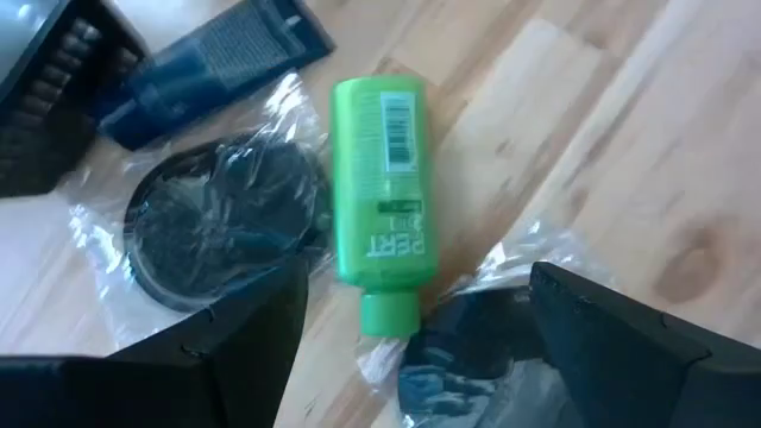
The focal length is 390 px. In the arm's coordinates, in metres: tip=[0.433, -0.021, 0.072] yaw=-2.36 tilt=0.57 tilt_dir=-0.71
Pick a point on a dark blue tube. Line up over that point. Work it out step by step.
Dark blue tube: pixel (226, 54)
Spot straight below the gripper: (415, 289)
Offset right in the picture: about -0.082 m
Offset up in the picture: about 0.102 m
Picture right, in the arm's axes = (cos(yaw), sin(yaw)) = (cos(-2.36), sin(-2.36)) = (-0.710, -0.704)
Picture up, in the arm's axes = (-sin(yaw), cos(yaw)) = (0.704, -0.710)
Move = offset right * picture right + offset up * picture up = -0.082 * (-0.710, -0.704) + 0.102 * (0.704, -0.710) = (0.130, -0.015) m
Target = tip + move = (0.433, -0.021) + (0.130, -0.015) = (0.563, -0.036) m
Length of the move = sqrt(0.130^2 + (-0.015)^2) = 0.131 m
Already lined up (within 0.02 m)? 0.131 >= 0.02, so no
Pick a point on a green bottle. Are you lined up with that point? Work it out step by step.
Green bottle: pixel (381, 196)
Spot straight below the gripper: (415, 289)
Offset right in the picture: about -0.013 m
Offset up in the picture: about 0.034 m
Picture right, in the arm's axes = (cos(yaw), sin(yaw)) = (cos(-2.36), sin(-2.36)) = (-0.710, -0.704)
Picture up, in the arm's axes = (-sin(yaw), cos(yaw)) = (0.704, -0.710)
Move = offset right * picture right + offset up * picture up = -0.013 * (-0.710, -0.704) + 0.034 * (0.704, -0.710) = (0.033, -0.015) m
Target = tip + move = (0.433, -0.021) + (0.033, -0.015) = (0.466, -0.036) m
Length of the move = sqrt(0.033^2 + (-0.015)^2) = 0.036 m
Lined up (within 0.02 m)? 0.036 >= 0.02, so no
